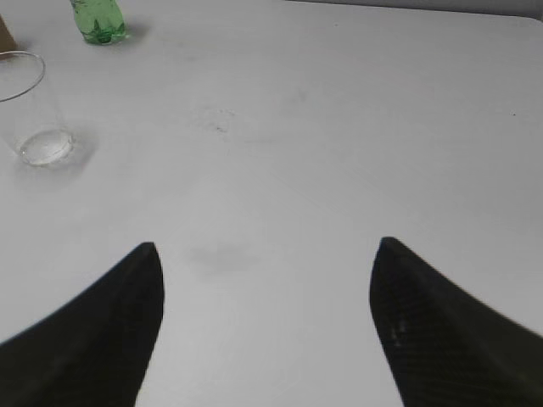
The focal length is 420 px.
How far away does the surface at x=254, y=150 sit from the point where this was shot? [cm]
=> 44.1 cm or so.
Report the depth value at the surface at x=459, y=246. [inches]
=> The surface at x=459, y=246 sits about 14.3 in away.
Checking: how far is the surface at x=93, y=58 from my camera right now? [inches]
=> 21.7 in.
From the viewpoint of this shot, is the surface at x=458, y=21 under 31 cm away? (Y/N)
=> N
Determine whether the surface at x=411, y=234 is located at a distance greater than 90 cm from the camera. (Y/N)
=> N
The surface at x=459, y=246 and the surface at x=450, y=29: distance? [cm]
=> Estimated: 35.7 cm.
